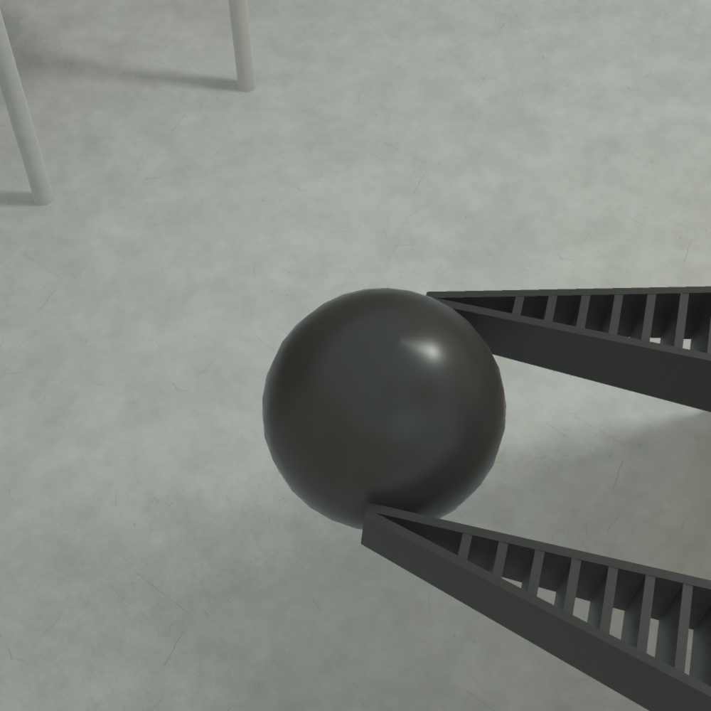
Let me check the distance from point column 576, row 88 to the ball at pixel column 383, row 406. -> 5.6 ft
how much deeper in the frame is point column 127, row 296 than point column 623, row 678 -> 4.5 ft
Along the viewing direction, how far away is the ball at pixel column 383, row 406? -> 1.0 ft
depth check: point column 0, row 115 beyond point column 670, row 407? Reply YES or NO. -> YES
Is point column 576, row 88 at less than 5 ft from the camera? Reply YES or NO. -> NO
